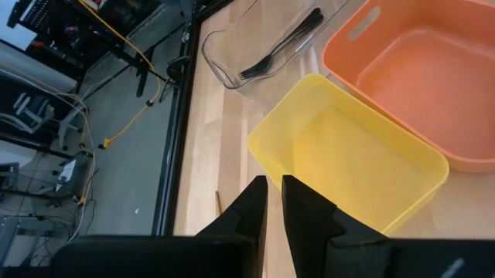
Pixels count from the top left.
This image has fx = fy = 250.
Compared with the spot now at the image centre, does the yellow tray seen at (326, 141) slip out of the picture later or earlier when the camera turns right?
later
Moving sideways, through which edge could the yellow tray seen at (326, 141) leave the frame only after the longer trip: right or left?
left
